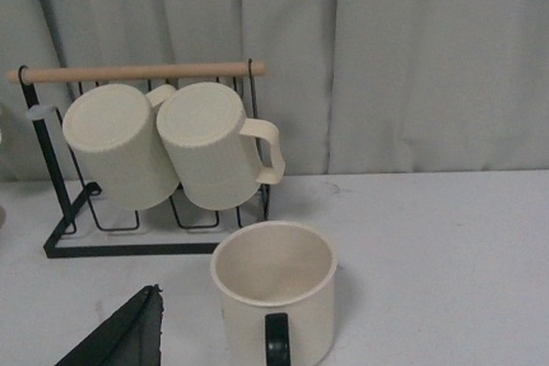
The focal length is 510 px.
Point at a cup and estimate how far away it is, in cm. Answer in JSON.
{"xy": [274, 267], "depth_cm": 44.1}
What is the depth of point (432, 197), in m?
0.60
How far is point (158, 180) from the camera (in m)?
0.47
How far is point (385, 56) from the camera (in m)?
0.54
